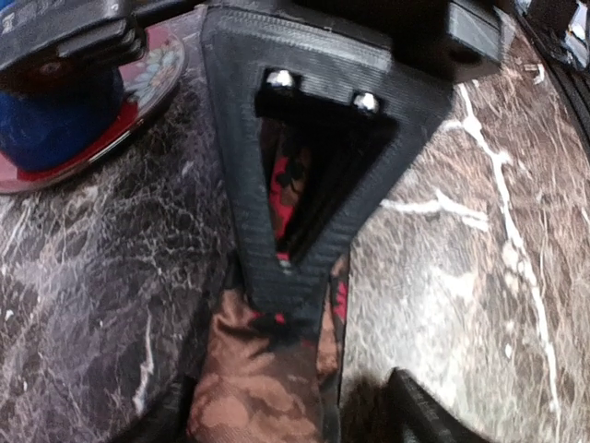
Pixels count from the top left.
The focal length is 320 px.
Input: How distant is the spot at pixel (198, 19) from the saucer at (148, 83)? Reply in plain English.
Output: The spot at pixel (198, 19) lies at a distance from the saucer at (148, 83) of about 11 cm.
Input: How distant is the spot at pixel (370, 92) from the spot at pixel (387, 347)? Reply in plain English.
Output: The spot at pixel (370, 92) lies at a distance from the spot at pixel (387, 347) of about 9 cm.
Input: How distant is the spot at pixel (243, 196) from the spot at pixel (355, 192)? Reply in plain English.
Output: The spot at pixel (243, 196) lies at a distance from the spot at pixel (355, 192) of about 3 cm.
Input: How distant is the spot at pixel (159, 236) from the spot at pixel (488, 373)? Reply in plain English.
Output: The spot at pixel (159, 236) lies at a distance from the spot at pixel (488, 373) of about 15 cm.
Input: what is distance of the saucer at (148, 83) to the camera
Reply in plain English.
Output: The estimated depth of the saucer at (148, 83) from the camera is 16 cm.
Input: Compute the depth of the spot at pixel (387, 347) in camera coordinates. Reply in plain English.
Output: Relative to the camera, the spot at pixel (387, 347) sits at a depth of 11 cm.
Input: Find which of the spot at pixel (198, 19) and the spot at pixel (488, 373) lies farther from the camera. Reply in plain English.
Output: Depth comparison of the spot at pixel (198, 19) and the spot at pixel (488, 373): the farther is the spot at pixel (198, 19).
